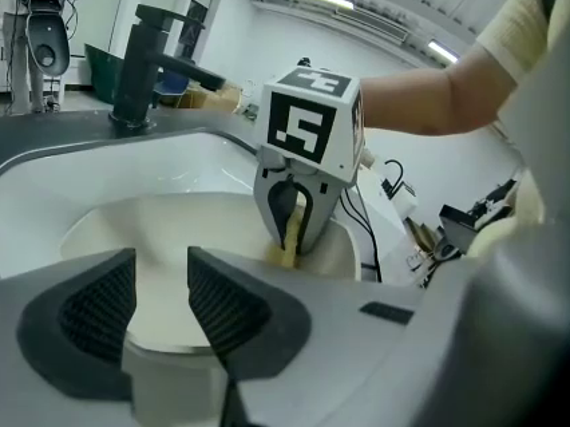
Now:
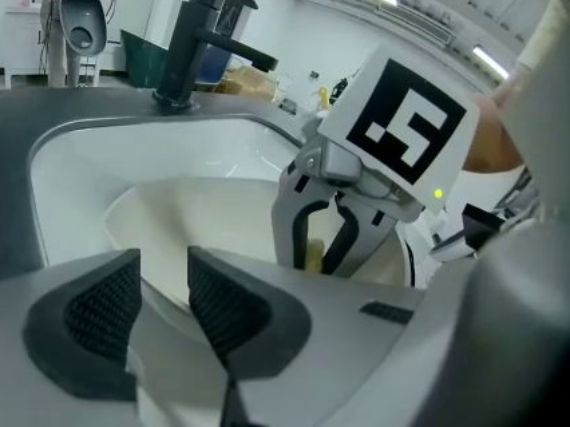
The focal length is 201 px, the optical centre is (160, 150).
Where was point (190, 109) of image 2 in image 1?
[146, 128]
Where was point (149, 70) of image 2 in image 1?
[114, 83]
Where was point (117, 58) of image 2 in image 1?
[82, 72]
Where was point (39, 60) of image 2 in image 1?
[2, 77]
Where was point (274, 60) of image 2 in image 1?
[221, 79]
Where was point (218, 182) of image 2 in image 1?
[180, 197]
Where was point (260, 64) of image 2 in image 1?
[207, 85]
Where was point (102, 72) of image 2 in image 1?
[67, 87]
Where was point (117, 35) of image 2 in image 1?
[81, 49]
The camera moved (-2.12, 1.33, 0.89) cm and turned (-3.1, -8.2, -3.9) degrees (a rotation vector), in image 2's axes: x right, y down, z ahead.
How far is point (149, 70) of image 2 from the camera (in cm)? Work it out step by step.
Same point in image 1: (114, 83)
Lens distortion: small
Corrected for the turn = (114, 83) rotated by (3.1, 8.2, 3.9) degrees = (148, 70)
Shift in x = 148 - 149 = -1 px, too small to triangulate
Depth ~ 224.8 cm
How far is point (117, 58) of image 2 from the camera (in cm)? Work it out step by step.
Same point in image 1: (82, 72)
Lens distortion: too large to triangulate
Depth ~ 252.7 cm
